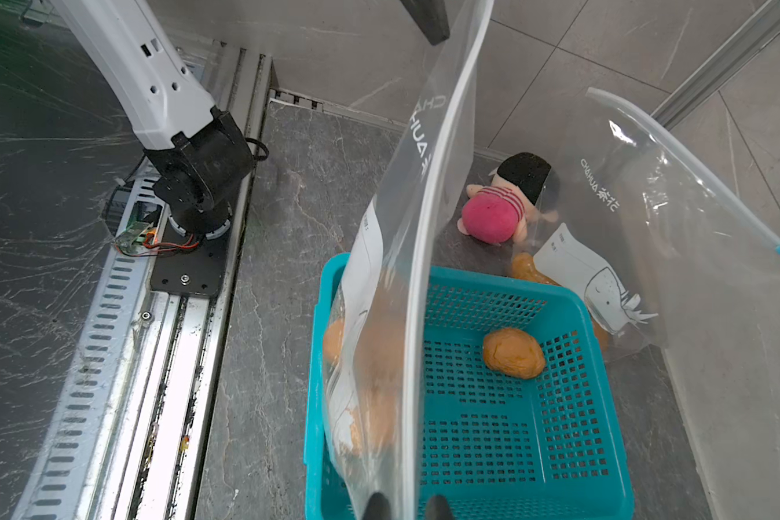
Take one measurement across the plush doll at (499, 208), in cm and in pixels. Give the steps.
Real size ≈ 15.7 cm
Opposite edges: (490, 244), (514, 155)
Size in the image = sqrt((514 - 490)^2 + (244 - 155)^2) = 92 px
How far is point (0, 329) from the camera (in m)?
0.373
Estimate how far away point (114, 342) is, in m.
0.402
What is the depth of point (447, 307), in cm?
50.3
